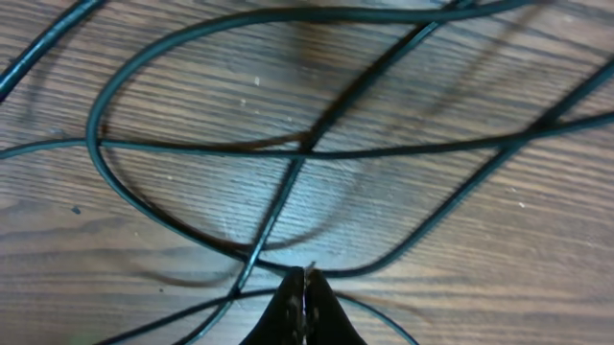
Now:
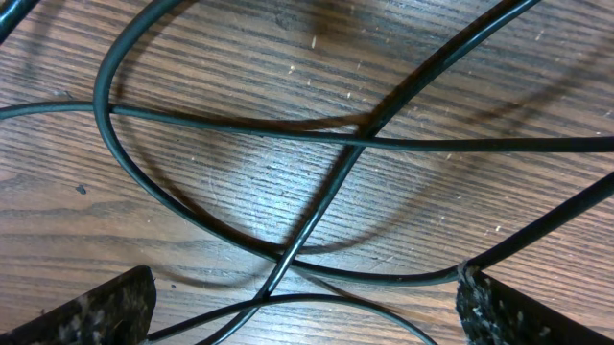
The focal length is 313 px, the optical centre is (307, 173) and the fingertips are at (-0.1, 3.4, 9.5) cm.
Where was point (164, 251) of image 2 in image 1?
[150, 259]
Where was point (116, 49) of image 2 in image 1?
[101, 96]
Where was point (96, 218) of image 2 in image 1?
[90, 234]
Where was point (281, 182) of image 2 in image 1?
[244, 192]
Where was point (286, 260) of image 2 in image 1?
[252, 258]
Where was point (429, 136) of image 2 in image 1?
[357, 147]
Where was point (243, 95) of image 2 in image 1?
[207, 124]
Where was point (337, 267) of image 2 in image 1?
[296, 263]
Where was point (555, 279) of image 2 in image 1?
[481, 258]
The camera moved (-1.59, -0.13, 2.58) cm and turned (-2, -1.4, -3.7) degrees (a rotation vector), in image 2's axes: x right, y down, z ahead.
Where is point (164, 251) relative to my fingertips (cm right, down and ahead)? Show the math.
Same point in image 1: (150, 259)
Lens distortion: small
Corrected for the turn = (150, 259) rotated by (2, 1.4, 3.7) degrees = (156, 237)
Shift in y = 237 - 251 = -14 px
Pixels from centre = 237 - 173 = 64 px
Depth = (focal length * move down - pixels from centre * move ahead) / shift = (313 * (-0.13) - 64 * 2.58) / (-14) = (-40.69 - 165.12) / (-14) = -205.81 / (-14) = 14.7 cm
Right of the camera = (x - centre x) * depth / focal length = (164 - 307) * 14.7 / 313 = -6.7 cm
Down from the camera = (y - centre y) * depth / focal length = (251 - 173) * 14.7 / 313 = 3.7 cm
Offset = (right, down, depth) - fingertips = (-6.7, 3.7, 14.7) - (-0.1, 3.4, 9.5) = (-6.6, 0.3, 5.2) cm
Would the fingertips close on that exact spot? no
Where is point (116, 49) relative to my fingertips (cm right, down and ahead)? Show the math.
Same point in image 1: (101, 96)
Lens distortion: small
Corrected for the turn = (101, 96) rotated by (2, 1.4, 3.7) degrees = (115, 73)
Shift in y = 73 - 49 = 24 px
Pixels from centre = 73 - 173 = -100 px
Depth = (focal length * move down - pixels from centre * move ahead) / shift = (313 * (-0.13) - (-100) * 2.58) / 24 = (-40.69 - (-258)) / 24 = 217.31 / 24 = 9.1 cm
Right of the camera = (x - centre x) * depth / focal length = (116 - 307) * 9.1 / 313 = -5.6 cm
Down from the camera = (y - centre y) * depth / focal length = (49 - 173) * 9.1 / 313 = -3.6 cm
Offset = (right, down, depth) - fingertips = (-5.6, -3.6, 9.1) - (-0.1, 3.4, 9.5) = (-5.5, -7.0, -0.4) cm
Would the fingertips close on that exact spot? no
